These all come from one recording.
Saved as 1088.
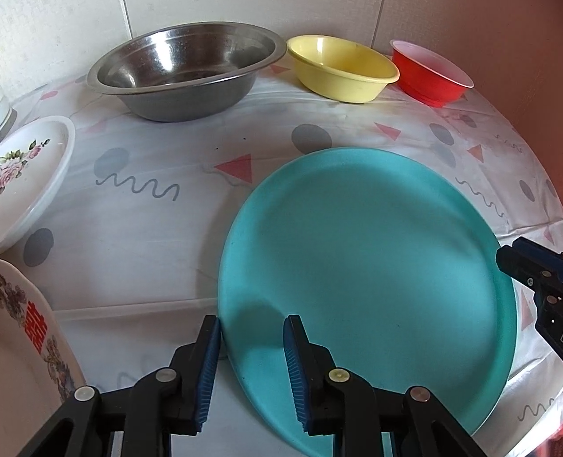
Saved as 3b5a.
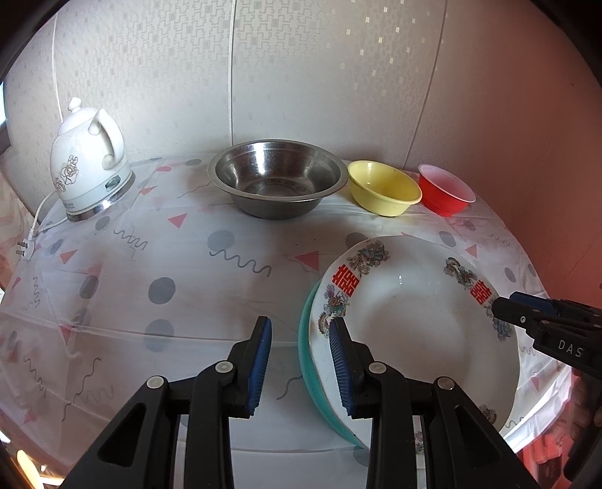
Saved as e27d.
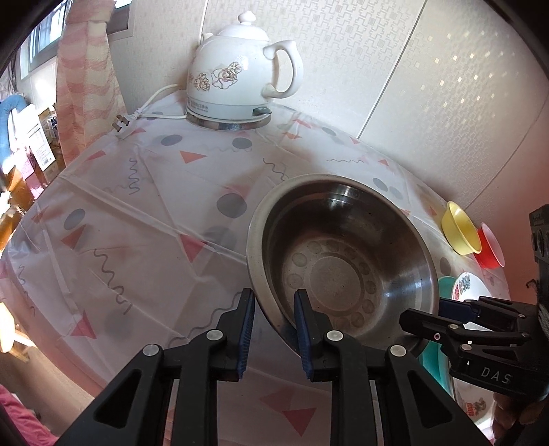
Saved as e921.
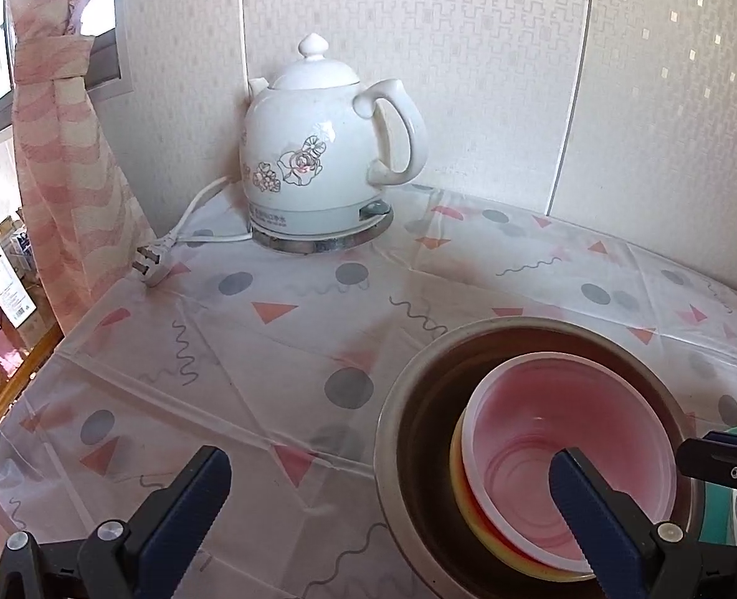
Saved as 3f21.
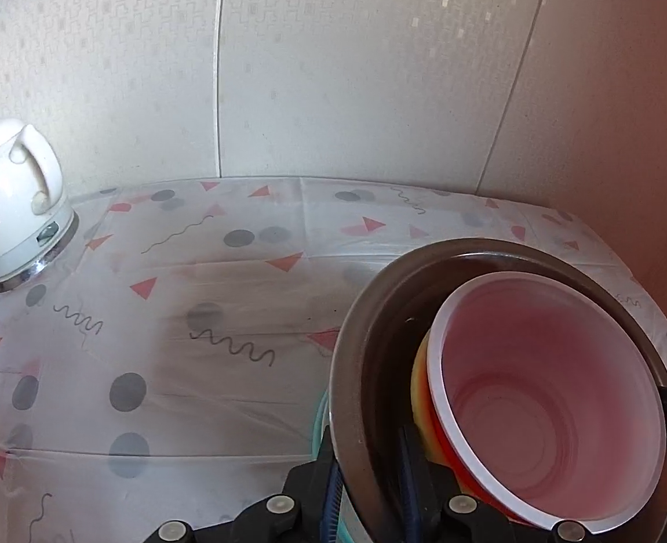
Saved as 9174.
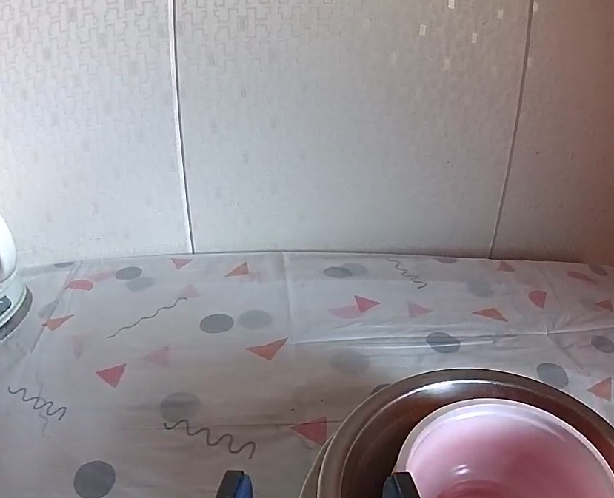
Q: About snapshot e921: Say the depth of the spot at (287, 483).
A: 18.8 centimeters.
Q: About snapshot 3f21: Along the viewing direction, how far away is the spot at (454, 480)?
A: 7.7 centimeters.
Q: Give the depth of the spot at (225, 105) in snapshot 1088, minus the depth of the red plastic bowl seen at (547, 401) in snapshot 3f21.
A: 5.5 centimeters.
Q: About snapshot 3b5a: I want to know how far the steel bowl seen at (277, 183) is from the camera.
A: 33.1 centimeters.
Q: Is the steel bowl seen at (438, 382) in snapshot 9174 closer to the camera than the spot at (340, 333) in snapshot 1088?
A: No.
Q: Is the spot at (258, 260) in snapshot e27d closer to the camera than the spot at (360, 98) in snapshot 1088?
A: Yes.
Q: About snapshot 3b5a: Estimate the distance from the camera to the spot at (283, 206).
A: 23.9 centimeters.
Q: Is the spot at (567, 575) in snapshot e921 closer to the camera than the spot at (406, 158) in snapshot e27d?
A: Yes.
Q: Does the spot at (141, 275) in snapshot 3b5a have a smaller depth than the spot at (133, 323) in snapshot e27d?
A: No.
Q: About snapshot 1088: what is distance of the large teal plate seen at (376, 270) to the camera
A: 15.0 centimeters.
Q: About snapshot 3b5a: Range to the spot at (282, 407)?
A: 14.5 centimeters.
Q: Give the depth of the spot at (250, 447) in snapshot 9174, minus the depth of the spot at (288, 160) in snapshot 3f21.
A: -18.7 centimeters.
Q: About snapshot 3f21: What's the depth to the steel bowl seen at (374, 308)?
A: 13.3 centimeters.
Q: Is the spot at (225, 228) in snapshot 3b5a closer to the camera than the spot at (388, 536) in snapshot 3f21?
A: No.
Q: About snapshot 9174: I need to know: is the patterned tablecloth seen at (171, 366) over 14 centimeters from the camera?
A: Yes.
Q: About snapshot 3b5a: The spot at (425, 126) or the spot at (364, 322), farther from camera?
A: The spot at (425, 126).
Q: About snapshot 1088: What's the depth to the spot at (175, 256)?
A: 14.2 centimeters.
